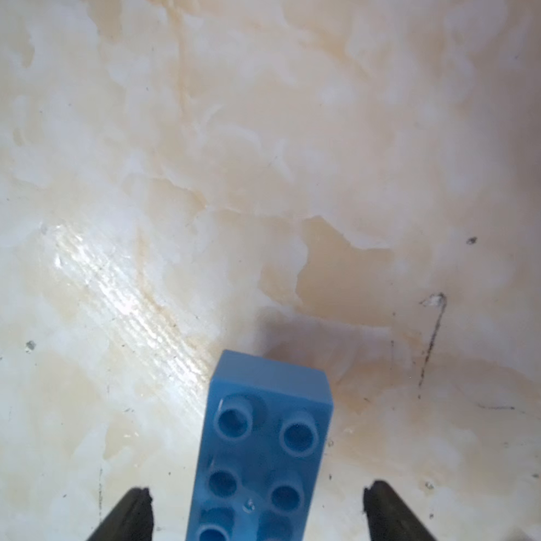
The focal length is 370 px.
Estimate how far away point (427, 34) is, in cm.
10.8
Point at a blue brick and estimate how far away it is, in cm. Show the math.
Position in the image: (269, 404)
Edges: (195, 475), (310, 501)
Span in the image = √((310 − 195)² + (501 − 475)²) = 118 px
Actual span ≈ 3.0 cm
Depth = focal length × actual span ÷ span in the image = 370 × 3.0 ÷ 118 = 9.4 cm
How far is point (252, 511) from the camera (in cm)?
9.7
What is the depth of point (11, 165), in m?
0.124
